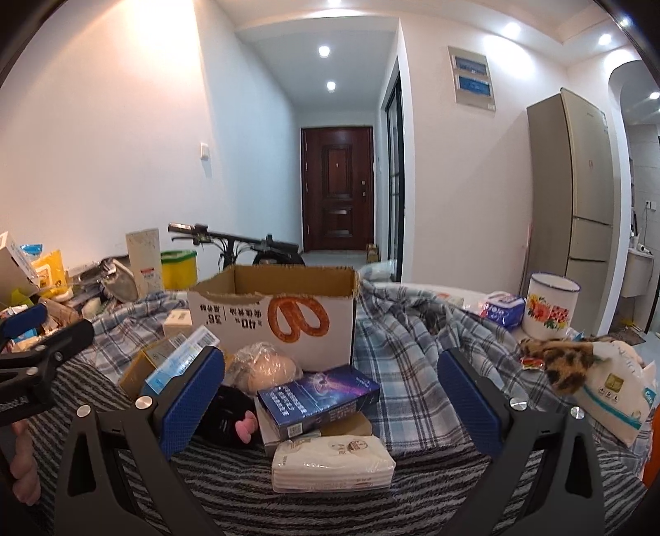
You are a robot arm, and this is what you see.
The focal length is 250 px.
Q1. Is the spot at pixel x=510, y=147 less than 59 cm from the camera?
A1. No

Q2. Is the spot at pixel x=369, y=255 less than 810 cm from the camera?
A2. Yes

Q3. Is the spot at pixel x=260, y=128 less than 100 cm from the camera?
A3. No

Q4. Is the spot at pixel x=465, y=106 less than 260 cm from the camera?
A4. Yes

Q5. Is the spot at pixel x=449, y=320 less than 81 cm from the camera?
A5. Yes

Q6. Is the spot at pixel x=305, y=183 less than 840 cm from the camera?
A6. Yes

